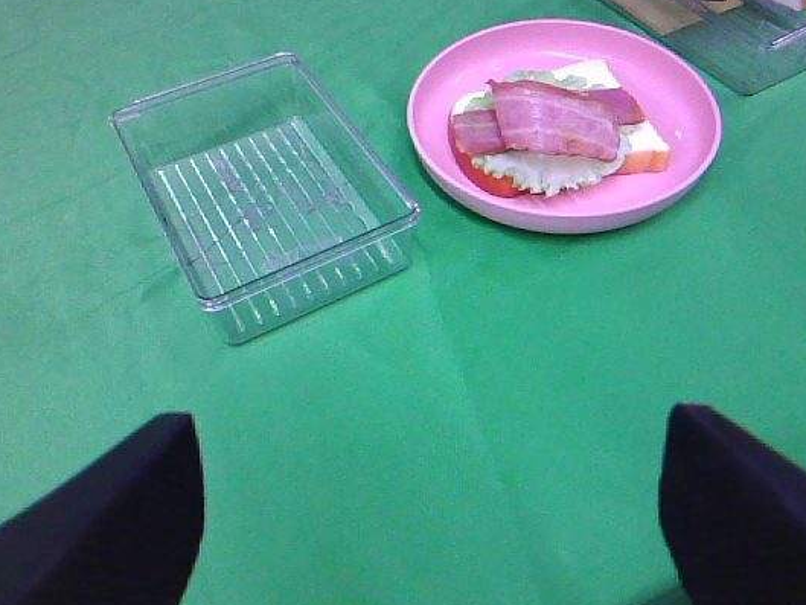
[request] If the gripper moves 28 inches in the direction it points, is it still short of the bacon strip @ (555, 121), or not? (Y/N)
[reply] N
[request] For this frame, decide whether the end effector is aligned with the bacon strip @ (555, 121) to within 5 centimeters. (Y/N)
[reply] N
